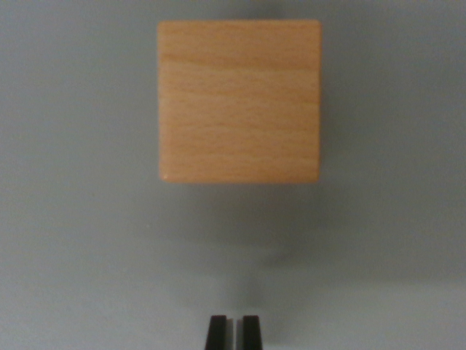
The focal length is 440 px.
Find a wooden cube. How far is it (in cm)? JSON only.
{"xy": [239, 100], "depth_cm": 12.1}
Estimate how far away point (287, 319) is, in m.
0.17
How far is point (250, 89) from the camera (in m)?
0.12
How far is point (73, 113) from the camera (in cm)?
16.4
